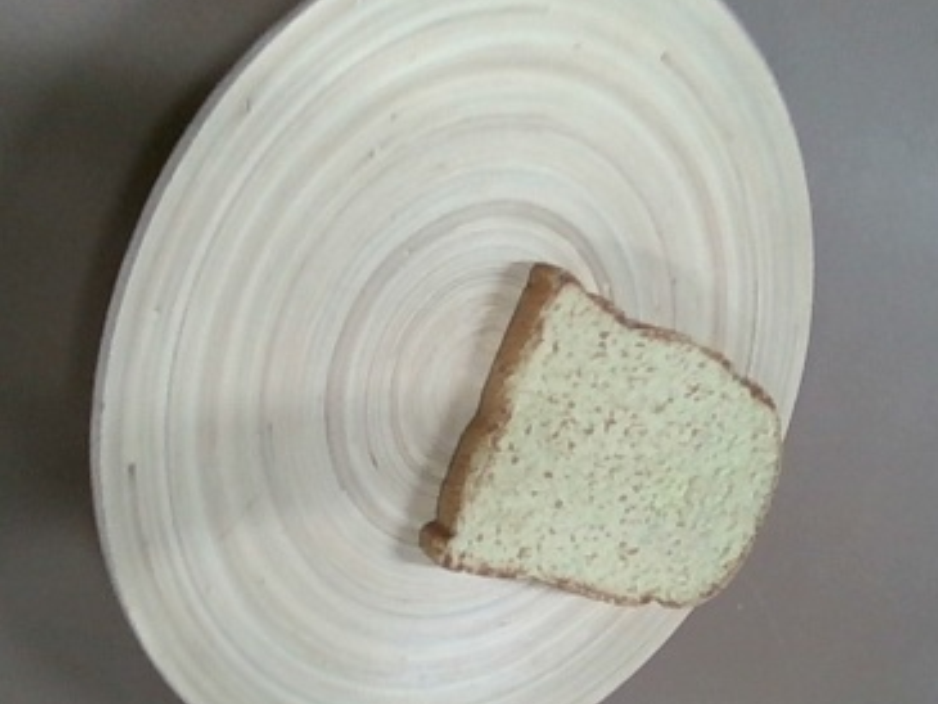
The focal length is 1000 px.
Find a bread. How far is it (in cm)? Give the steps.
Pixel: (618, 456)
Endpoints: (565, 589), (673, 333)
Span in pixels = sqrt((673 - 565)^2 + (589 - 333)^2) = 278 px
Physical span: about 10.9 cm
Distance from the camera = focal length * physical span / span in pixels = 1000 * 10.9 / 278 = 39.2 cm
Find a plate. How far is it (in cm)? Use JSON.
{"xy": [515, 91], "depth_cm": 32.5}
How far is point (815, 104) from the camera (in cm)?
44.9
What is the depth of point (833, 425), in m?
0.550
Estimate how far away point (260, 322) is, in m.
0.304
